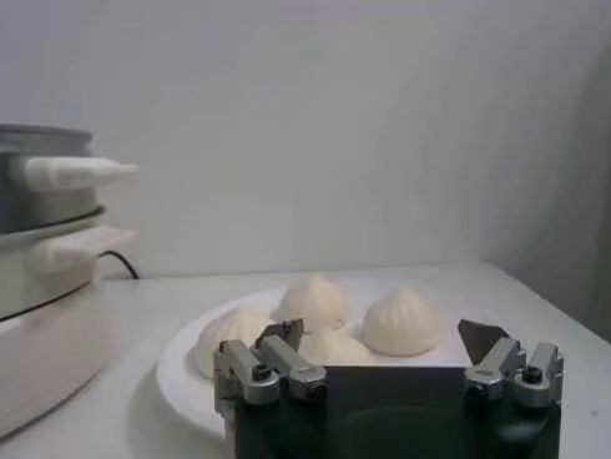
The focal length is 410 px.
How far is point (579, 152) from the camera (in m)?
0.671
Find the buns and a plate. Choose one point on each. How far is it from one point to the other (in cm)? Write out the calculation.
Buns: at (399, 322), depth ≈ 37.8 cm
Plate: at (183, 373), depth ≈ 33.5 cm
Gap in the image plane ≈ 18.5 cm
Depth gap = 37.8 - 33.5 = 4.3 cm
Straight-line distance = √(gap in the image plane² + depth gap²) = √(18.5² + 4.3²) = 19.0 cm
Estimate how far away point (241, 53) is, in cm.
59.6
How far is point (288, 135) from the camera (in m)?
0.630
